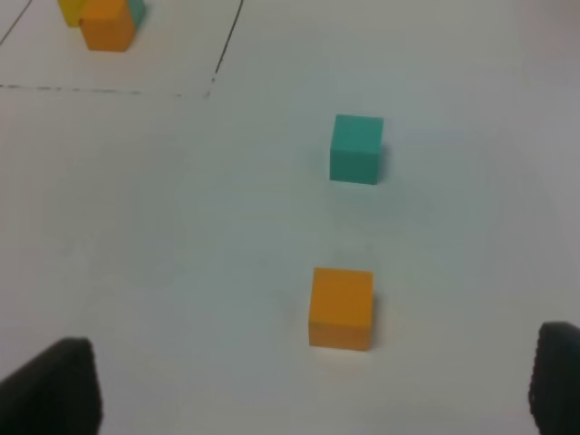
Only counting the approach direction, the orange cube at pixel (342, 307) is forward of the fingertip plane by 8 in.
